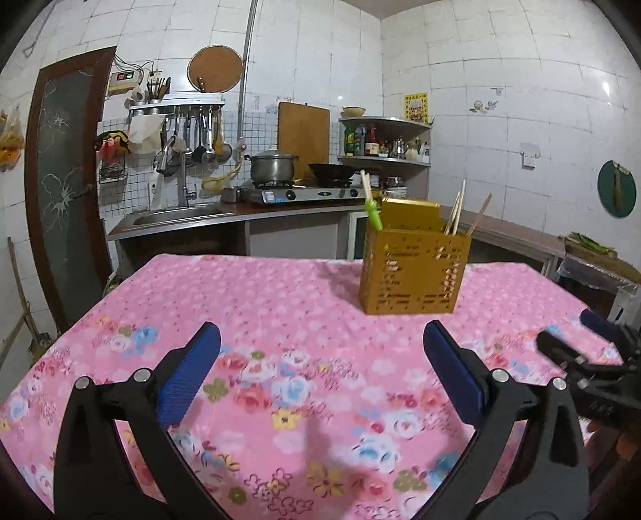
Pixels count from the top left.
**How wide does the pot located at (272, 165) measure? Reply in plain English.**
About 23 cm, judging by the image.

